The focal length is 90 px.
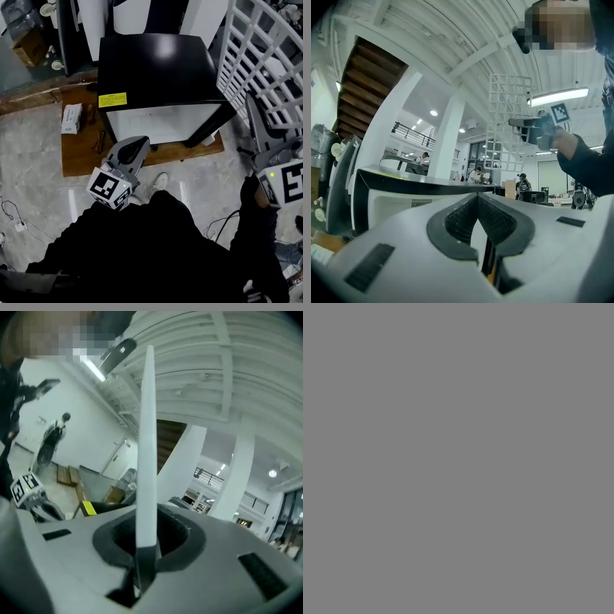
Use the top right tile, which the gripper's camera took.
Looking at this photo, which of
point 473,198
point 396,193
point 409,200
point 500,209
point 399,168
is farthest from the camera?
point 399,168

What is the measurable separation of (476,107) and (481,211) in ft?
6.87

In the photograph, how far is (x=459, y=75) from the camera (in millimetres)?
1400

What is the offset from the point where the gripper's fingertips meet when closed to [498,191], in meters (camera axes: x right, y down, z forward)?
(0.128, 0.124, 0.240)

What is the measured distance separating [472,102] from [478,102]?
208mm

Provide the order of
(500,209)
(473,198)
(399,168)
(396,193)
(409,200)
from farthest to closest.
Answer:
(399,168) > (409,200) > (396,193) > (473,198) > (500,209)

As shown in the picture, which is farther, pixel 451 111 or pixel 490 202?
pixel 451 111

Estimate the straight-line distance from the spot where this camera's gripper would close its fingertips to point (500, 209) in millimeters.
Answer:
42

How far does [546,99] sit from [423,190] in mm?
1968

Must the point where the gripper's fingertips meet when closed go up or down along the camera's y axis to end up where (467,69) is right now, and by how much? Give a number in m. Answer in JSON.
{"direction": "up", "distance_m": 1.486}

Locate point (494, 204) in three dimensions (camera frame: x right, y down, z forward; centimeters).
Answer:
(3.1, 5.3, 7.8)

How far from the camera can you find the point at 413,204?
31.3 centimetres

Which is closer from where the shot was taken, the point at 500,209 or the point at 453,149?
the point at 500,209

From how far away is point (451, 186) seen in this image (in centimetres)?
20.1

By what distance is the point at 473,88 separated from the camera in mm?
1602

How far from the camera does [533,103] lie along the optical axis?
117.6 cm

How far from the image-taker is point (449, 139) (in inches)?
49.60

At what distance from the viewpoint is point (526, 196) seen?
35.87 inches

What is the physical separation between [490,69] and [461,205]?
183.7 cm

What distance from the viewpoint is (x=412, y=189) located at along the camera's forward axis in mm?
141

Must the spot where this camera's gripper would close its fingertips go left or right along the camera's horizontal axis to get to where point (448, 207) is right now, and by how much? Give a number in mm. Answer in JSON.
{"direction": "left", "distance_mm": 38}

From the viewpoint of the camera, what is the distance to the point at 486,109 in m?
2.10

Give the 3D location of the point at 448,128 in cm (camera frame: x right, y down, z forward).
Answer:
(-20.3, -32.6, 126.5)

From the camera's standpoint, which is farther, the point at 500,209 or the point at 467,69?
the point at 467,69

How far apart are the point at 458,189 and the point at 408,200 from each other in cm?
23.5

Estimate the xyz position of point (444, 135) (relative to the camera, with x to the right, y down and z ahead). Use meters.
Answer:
(-0.250, -0.223, 1.217)

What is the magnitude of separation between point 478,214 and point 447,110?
1591mm
